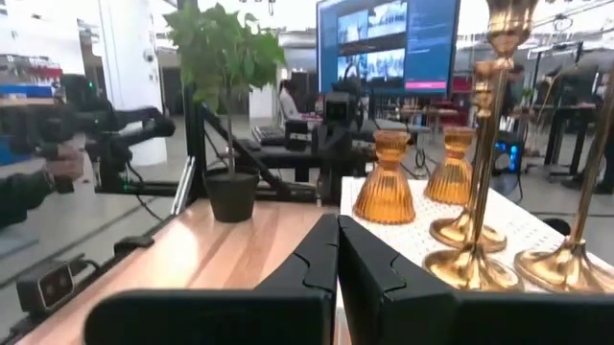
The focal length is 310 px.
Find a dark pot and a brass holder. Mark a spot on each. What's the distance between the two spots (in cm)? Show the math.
Dark pot: at (231, 191), depth ≈ 61.9 cm
Brass holder: at (561, 271), depth ≈ 20.7 cm
Gap in the image plane ≈ 32.2 cm
Depth gap = 61.9 − 20.7 = 41.2 cm
Total distance = √(gap in the image plane² + depth gap²) = √(32.2² + 41.2²) = 52.3 cm
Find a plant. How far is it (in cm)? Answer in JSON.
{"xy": [231, 57], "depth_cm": 54.2}
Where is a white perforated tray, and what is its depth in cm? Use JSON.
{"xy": [410, 240], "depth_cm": 28.3}
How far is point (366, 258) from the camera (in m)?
0.070
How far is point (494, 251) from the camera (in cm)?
26.1
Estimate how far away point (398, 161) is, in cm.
33.2
